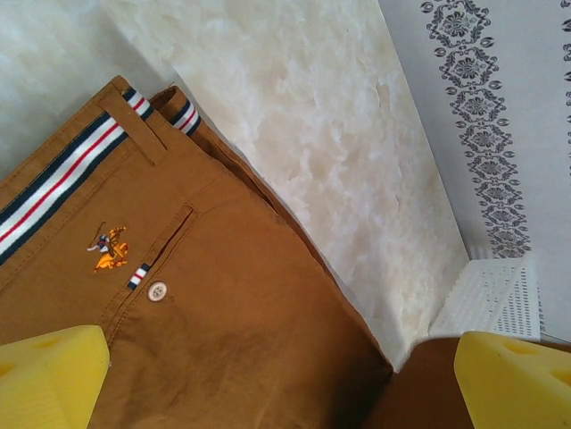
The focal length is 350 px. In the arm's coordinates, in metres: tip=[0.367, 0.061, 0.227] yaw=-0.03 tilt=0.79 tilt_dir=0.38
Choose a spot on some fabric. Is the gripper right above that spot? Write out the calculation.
Fabric: at (126, 205)
Going straight down, the gripper lands at: (96, 238)
Gap right in the image ≈ 0.019 m
Gap up in the image ≈ 0.020 m
Image right, in the arm's axes = (cos(yaw), sin(yaw)) = (cos(-0.03), sin(-0.03)) = (1.000, -0.030)
Image up, in the arm's axes = (-sin(yaw), cos(yaw)) = (0.030, 1.000)
Move = gap right × image right + gap up × image up = 0.019 × (1.000, -0.030) + 0.020 × (0.030, 1.000) = (0.020, 0.019) m
Target = tip + move = (0.367, 0.061) + (0.020, 0.019) = (0.387, 0.080) m
Distance to move = √(0.020² + 0.019²) = 0.028 m
Lined up (within 0.02 m)? 0.028 ≥ 0.02, so no
